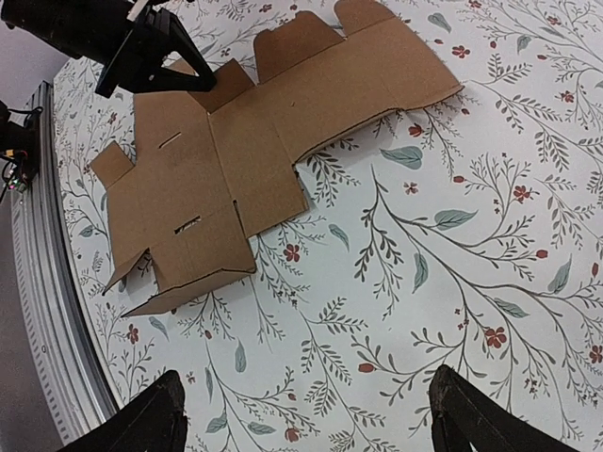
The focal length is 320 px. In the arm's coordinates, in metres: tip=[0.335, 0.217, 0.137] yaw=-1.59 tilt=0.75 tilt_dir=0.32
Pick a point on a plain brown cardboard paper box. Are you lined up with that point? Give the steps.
Plain brown cardboard paper box: at (212, 181)
Going straight down, the gripper lands at: (361, 345)
Offset right in the image ≈ -0.126 m
Offset up in the image ≈ 0.141 m
Image right, in the arm's axes = (cos(yaw), sin(yaw)) = (cos(-1.59), sin(-1.59)) = (-0.019, -1.000)
Image up, in the arm's axes = (-sin(yaw), cos(yaw)) = (1.000, -0.019)
Move = offset right × image right + offset up × image up = -0.126 × (-0.019, -1.000) + 0.141 × (1.000, -0.019) = (0.143, 0.123) m
Target = tip + move = (0.335, 0.217) + (0.143, 0.123) = (0.478, 0.340) m
Length of the move = √(0.143² + 0.123²) = 0.189 m
Lined up (within 0.02 m)? 0.189 ≥ 0.02, so no
